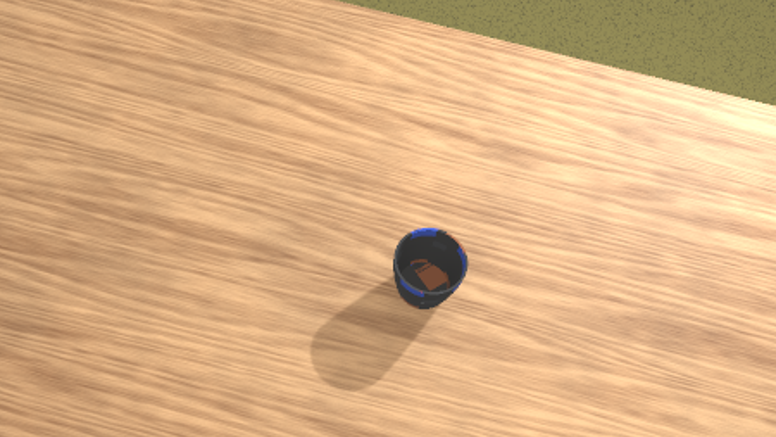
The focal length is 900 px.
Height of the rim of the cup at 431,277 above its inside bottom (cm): 3
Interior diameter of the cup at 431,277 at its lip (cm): 4
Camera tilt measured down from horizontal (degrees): 60
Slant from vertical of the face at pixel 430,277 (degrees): 89
